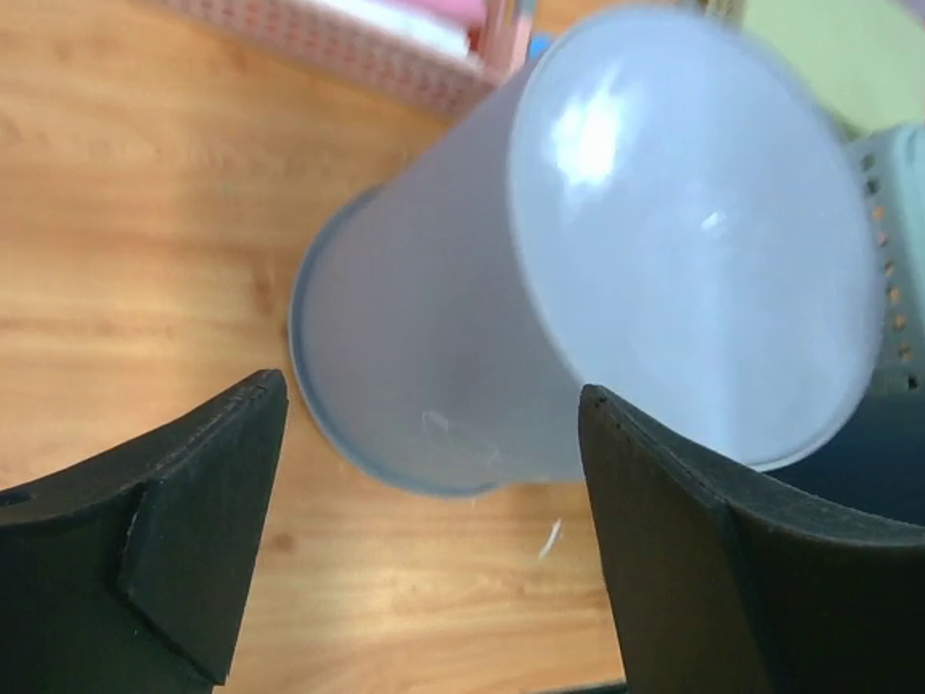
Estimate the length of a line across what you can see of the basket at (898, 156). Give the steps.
Physical size ≈ 20.5 cm
Edges: (892, 130), (892, 394)
Size in pixels = 394 - 130 = 264 px
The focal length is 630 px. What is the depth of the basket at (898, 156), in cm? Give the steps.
Distance = focal length × physical size / size in pixels = 630 × 20.5 / 264 = 48.9 cm
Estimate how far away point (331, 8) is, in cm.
41.2
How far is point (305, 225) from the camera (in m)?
0.462
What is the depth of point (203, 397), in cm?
41.3
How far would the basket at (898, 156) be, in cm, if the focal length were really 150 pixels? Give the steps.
Distance = focal length × physical size / size in pixels = 150 × 20.5 / 264 = 11.6 cm
